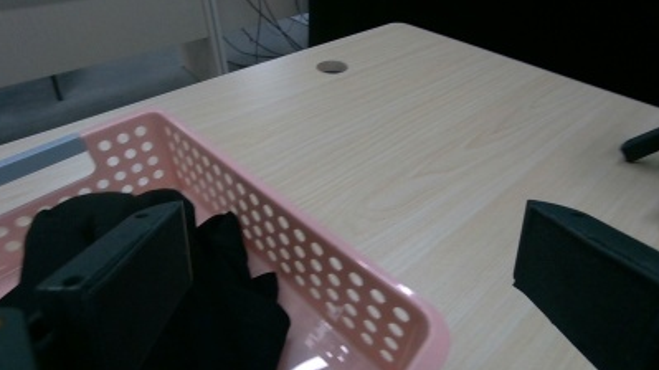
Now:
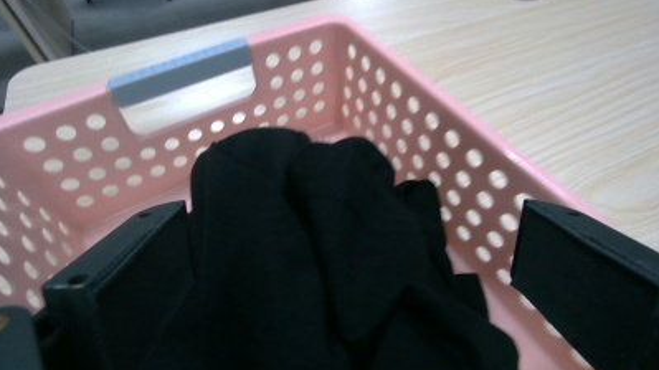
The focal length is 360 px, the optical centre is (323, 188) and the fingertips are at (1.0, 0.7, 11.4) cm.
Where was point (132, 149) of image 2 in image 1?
out of view
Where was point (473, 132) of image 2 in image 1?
[248, 183]
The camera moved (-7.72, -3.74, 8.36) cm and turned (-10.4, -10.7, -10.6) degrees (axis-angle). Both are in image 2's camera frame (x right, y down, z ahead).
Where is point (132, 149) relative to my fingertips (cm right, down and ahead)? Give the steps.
In image 1: out of view, so can't triangulate
Estimated depth ≈ 21.5 cm
Right of the camera = (x − centre x) × depth ÷ focal length = (132 − 323) × 21.5 ÷ 360 = -11.4 cm
Down from the camera = (y − centre y) × depth ÷ focal length = (149 − 188) × 21.5 ÷ 360 = -2.3 cm
Offset = (right, down, depth) − fingertips = (-11.4, -2.3, 21.5) − (1.0, 0.7, 11.4) = (-12.4, -3.0, 10.1) cm
Between the fingers? no
